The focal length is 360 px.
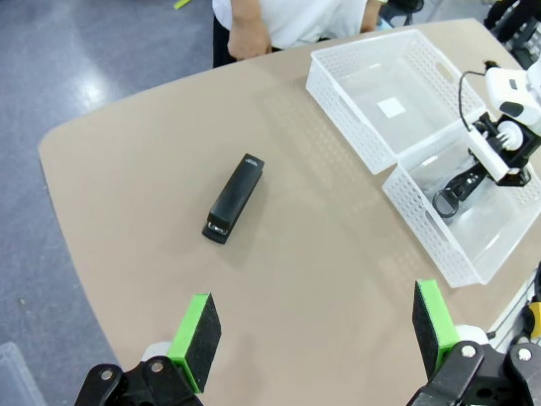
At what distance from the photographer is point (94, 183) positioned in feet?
1.449

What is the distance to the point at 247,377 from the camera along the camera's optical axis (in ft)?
1.268

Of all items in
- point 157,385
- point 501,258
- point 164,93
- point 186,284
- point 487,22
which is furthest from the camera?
point 487,22

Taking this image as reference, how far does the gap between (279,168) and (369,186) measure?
140 mm

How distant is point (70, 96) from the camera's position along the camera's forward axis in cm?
151.5

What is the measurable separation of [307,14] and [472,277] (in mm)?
584

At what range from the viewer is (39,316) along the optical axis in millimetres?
1083

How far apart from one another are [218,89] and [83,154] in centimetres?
23.2

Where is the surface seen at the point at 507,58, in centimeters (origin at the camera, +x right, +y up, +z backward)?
(70.5, 42.7, -84.4)

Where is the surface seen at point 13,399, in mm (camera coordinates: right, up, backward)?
(-930, -711, -912)

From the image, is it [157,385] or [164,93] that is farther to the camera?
[164,93]

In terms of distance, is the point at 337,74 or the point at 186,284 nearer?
the point at 186,284

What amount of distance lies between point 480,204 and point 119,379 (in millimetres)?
642

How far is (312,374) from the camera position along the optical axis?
1.319 ft

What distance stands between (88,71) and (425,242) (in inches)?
69.34

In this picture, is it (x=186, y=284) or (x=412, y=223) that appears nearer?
(x=186, y=284)

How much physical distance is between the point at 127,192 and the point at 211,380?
0.849 ft

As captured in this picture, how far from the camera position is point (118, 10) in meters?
1.830

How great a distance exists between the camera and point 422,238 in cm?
50.1

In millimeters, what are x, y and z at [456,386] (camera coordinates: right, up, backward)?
(47, -47, -74)

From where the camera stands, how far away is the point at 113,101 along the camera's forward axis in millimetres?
1554

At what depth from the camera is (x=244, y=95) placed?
55.3cm

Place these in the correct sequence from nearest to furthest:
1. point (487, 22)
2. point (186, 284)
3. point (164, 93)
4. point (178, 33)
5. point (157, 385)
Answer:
1. point (157, 385)
2. point (186, 284)
3. point (164, 93)
4. point (178, 33)
5. point (487, 22)
